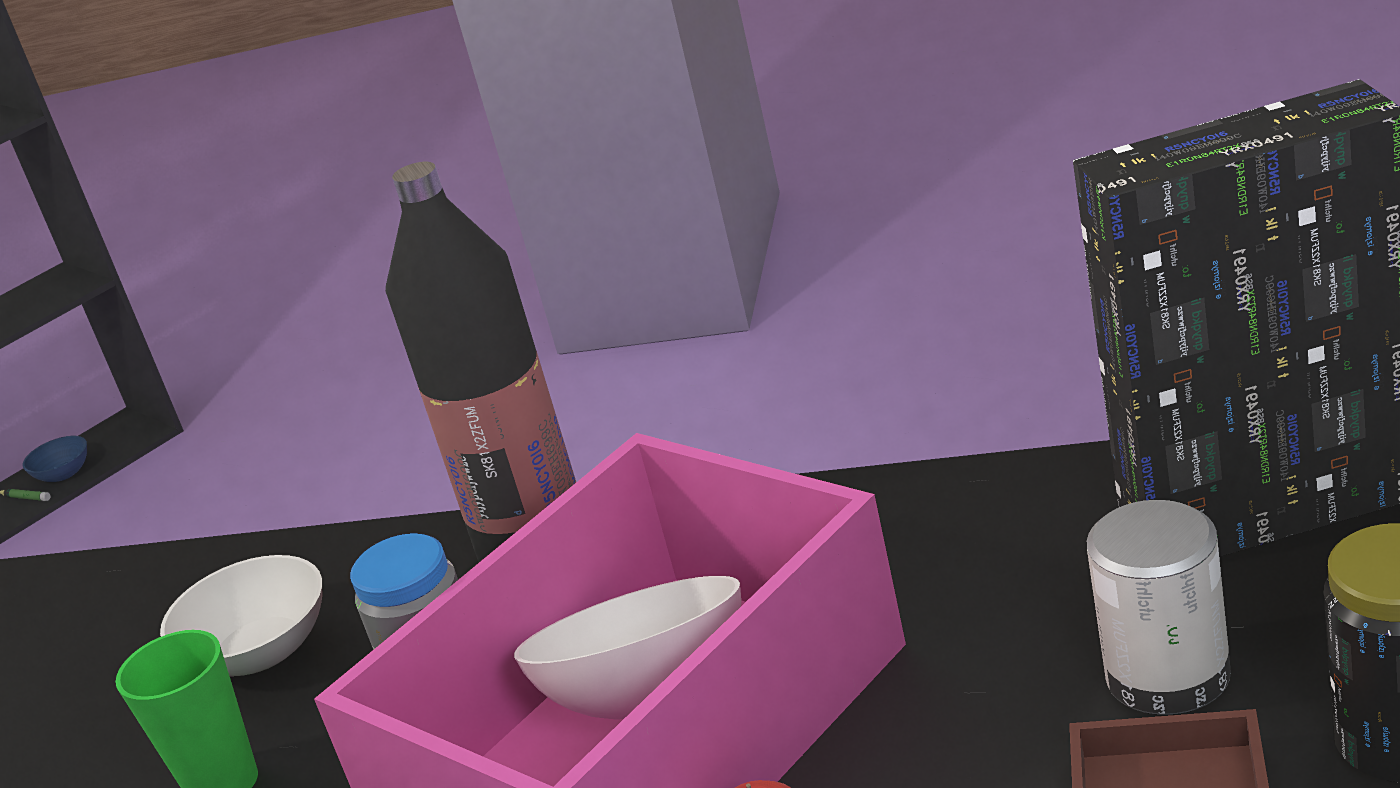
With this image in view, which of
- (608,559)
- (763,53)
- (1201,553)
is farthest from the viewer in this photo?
(763,53)

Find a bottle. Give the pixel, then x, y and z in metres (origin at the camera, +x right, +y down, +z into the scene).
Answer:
(474,363), at (-0.155, -0.021, 1.320)

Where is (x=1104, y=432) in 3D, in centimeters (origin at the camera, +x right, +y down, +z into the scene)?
(52.4, 5.0, 248.7)

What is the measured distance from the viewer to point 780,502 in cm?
123.7

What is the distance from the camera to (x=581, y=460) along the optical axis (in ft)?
8.898

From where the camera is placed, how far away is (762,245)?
3.106 meters

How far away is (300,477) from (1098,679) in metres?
1.866

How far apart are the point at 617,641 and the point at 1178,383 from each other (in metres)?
0.400

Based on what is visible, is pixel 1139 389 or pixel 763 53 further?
pixel 763 53

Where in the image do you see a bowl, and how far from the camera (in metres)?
[252,610], 1.434 metres

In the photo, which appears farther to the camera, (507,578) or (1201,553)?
(507,578)

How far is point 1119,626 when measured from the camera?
111.5 cm

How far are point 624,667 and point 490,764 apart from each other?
12.5cm

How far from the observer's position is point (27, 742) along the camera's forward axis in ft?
4.494

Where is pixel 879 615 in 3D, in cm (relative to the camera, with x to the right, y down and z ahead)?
(11.4, 14.1, 121.8)

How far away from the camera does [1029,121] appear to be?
335.3 centimetres

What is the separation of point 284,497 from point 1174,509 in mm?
1902

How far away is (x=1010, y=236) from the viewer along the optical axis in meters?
3.004

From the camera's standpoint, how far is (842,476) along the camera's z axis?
143.2 centimetres
